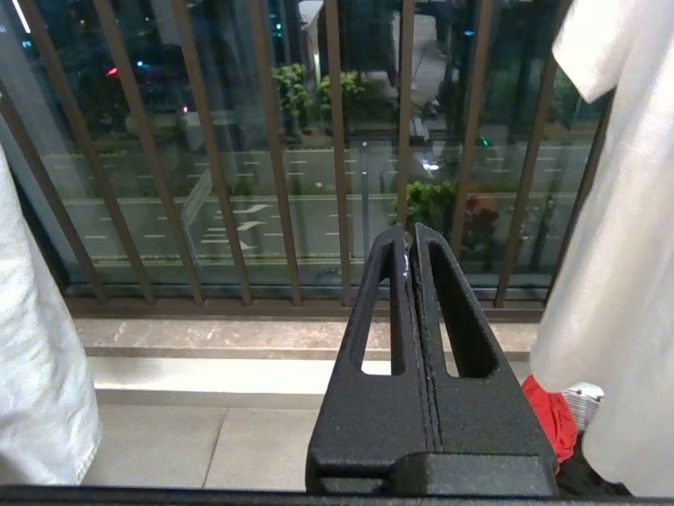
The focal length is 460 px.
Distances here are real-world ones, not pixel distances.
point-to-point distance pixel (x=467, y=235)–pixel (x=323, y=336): 454 mm.
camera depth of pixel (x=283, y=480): 1206 mm.
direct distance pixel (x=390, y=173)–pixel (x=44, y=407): 760 mm.
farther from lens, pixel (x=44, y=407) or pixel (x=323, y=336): Pixel (x=323, y=336).
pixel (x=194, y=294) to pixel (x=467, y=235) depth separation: 181 mm.
